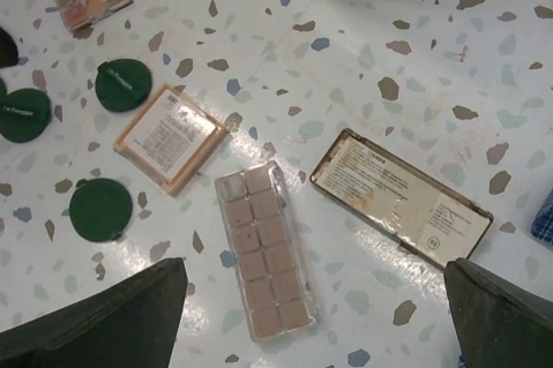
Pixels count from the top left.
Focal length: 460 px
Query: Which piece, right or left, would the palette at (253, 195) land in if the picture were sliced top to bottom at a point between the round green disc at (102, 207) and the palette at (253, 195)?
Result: Right
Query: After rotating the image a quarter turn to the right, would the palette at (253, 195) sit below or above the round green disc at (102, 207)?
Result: Below
